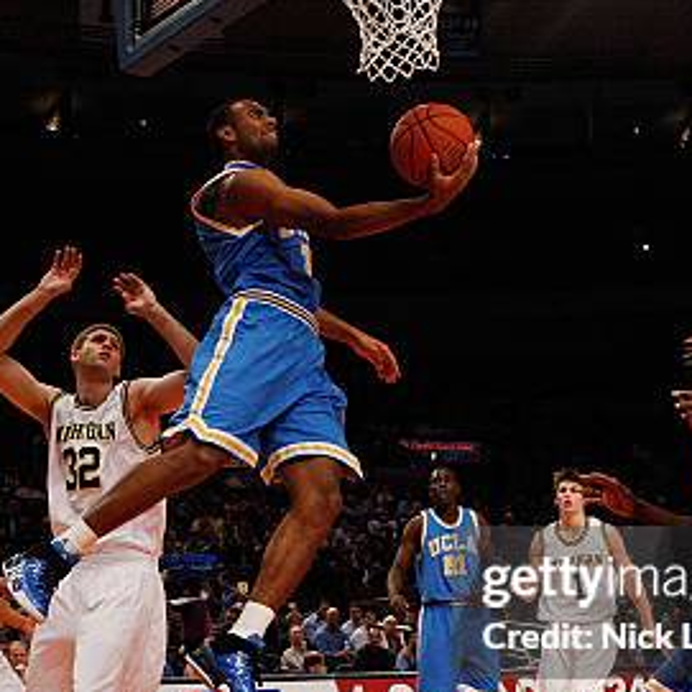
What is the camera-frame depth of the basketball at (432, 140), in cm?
487.5
